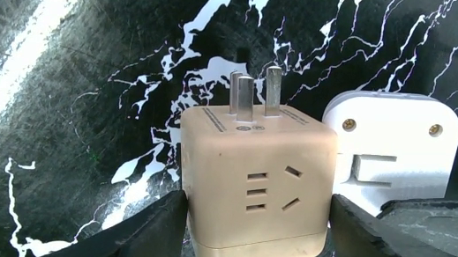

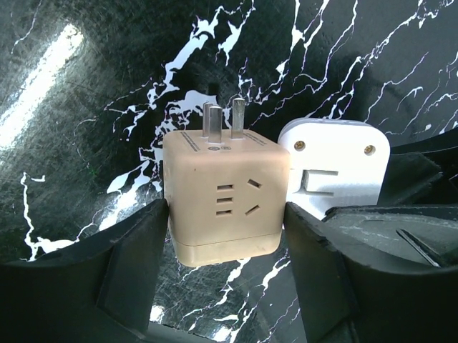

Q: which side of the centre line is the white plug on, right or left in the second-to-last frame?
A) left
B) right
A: B) right
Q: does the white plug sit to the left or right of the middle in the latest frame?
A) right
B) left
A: A) right
